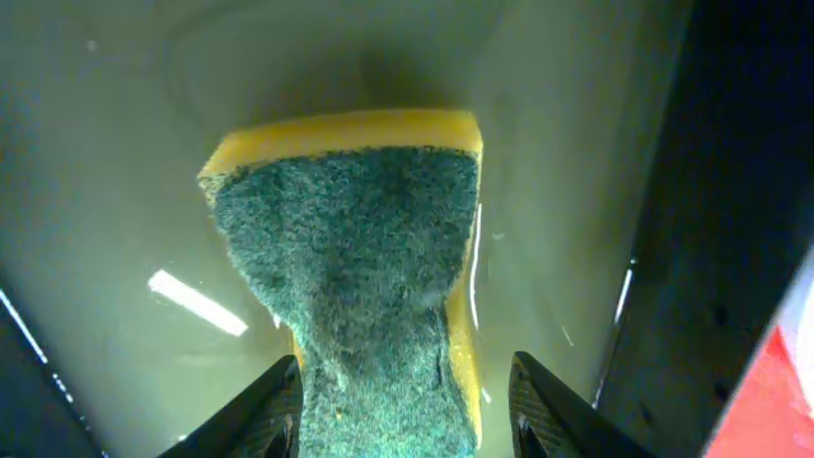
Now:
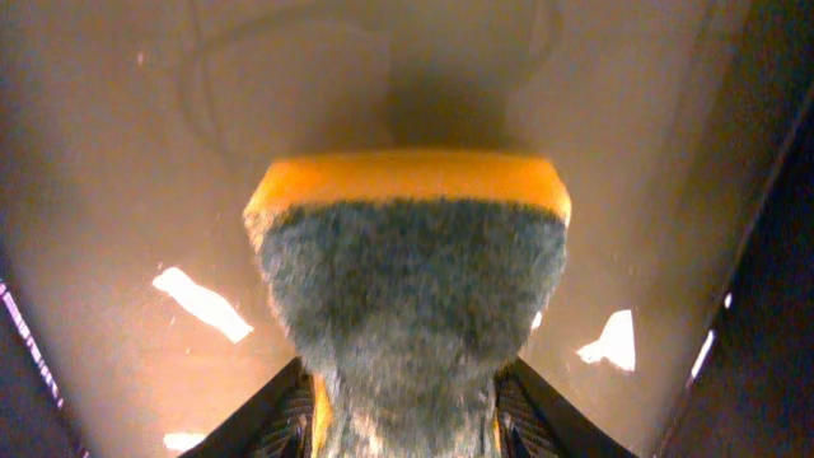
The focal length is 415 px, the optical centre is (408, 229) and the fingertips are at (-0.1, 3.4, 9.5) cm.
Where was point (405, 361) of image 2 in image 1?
[353, 298]
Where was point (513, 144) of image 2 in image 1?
[438, 100]
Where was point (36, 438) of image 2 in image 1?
[54, 443]
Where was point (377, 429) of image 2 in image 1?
[341, 366]
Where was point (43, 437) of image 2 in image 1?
[62, 439]
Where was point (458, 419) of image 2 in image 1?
[410, 350]
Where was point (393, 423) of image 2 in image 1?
[352, 357]
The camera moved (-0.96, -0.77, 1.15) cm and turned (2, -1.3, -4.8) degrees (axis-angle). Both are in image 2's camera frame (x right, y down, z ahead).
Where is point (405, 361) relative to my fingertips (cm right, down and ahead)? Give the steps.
Match in image 1: (353, 298)
Lens distortion: small
Corrected for the turn = (353, 298) rotated by (-2, 1.3, 4.8) degrees = (356, 308)
Disparity in y = 308 - 361 = -53 px
Pixels from centre = 308 - 229 = 79 px
Depth = (focal length · move down - pixels from centre · move ahead) / disparity = (415 · (-0.77) - 79 · 1.15) / (-53) = (-319.55 - 90.85) / (-53) = -410.4 / (-53) = 7.7 cm
Right of the camera = (x - centre x) · depth / focal length = (405 - 408) · 7.7 / 415 = -0.1 cm
Down from the camera = (y - centre y) · depth / focal length = (361 - 229) · 7.7 / 415 = 2.4 cm
Offset = (right, down, depth) - fingertips = (-0.1, 2.4, 7.7) - (-0.1, 3.4, 9.5) = (0.0, -1.0, -1.8) cm
Would the fingertips close on that exact spot? maybe
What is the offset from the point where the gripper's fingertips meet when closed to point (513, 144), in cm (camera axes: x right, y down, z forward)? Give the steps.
Match in image 1: (438, 100)
Lens distortion: small
Corrected for the turn = (438, 100) rotated by (-2, 1.3, 4.8) degrees = (457, 119)
Disparity in x = 457 - 513 = -56 px
Pixels from centre = 457 - 408 = 49 px
Depth = (focal length · move right - pixels from centre · move ahead) / disparity = (415 · (-0.96) - 49 · 1.15) / (-56) = (-398.4 - 56.35) / (-56) = -454.75 / (-56) = 8.1 cm
Right of the camera = (x - centre x) · depth / focal length = (513 - 408) · 8.1 / 415 = 2.0 cm
Down from the camera = (y - centre y) · depth / focal length = (144 - 229) · 8.1 / 415 = -1.7 cm
Offset = (right, down, depth) - fingertips = (2.0, -1.7, 8.1) - (-0.1, 3.4, 9.5) = (2.1, -5.1, -1.4) cm
Would the fingertips close on that exact spot? no
